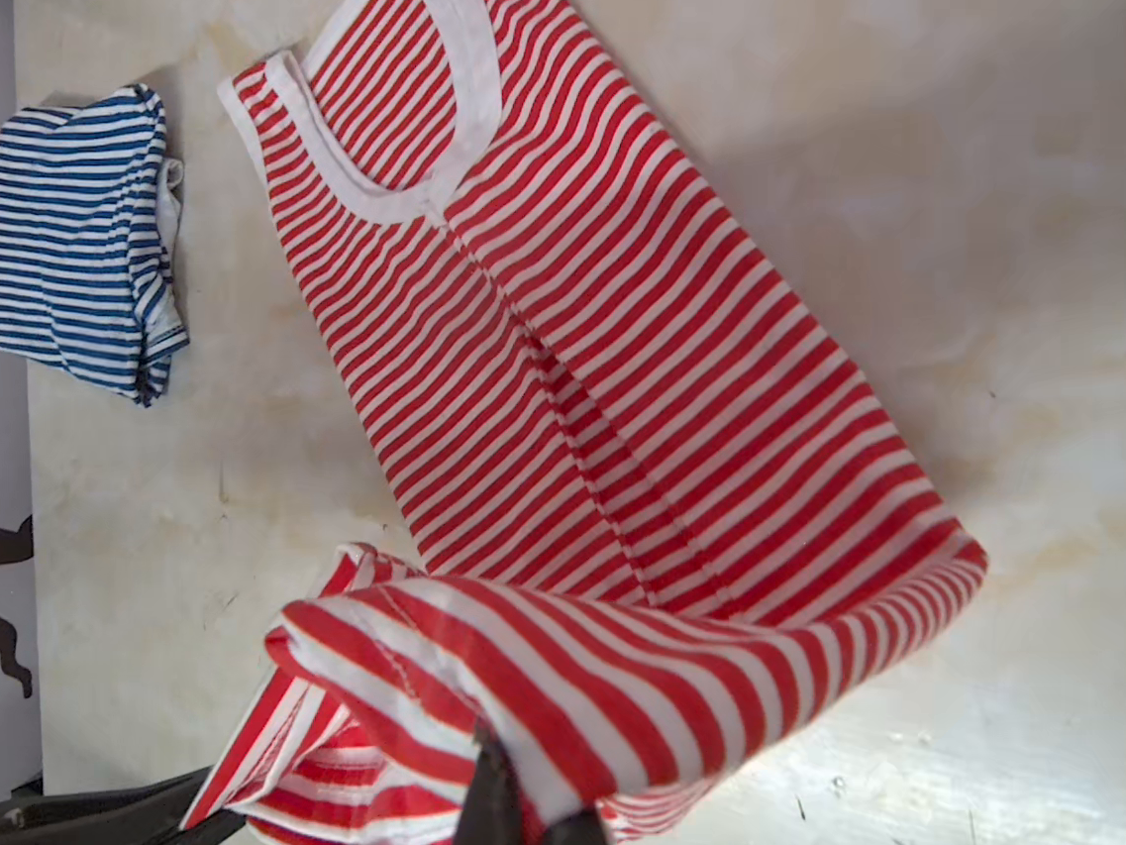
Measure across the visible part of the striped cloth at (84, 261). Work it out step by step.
True span: about 18.5 cm
Opposite edges: (69, 108), (97, 385)
Span in the image = sqrt((97 - 69)^2 + (385 - 108)^2) = 278 px
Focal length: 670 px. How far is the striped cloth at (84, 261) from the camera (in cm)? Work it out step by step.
Distance = focal length * true span / span in the image = 670 * 18.5 / 278 = 44.6 cm
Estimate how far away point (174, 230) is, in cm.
44.4
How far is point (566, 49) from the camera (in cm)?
27.0
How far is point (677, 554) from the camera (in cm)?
24.1
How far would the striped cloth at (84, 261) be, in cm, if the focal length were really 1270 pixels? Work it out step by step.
Distance = focal length * true span / span in the image = 1270 * 18.5 / 278 = 84.5 cm
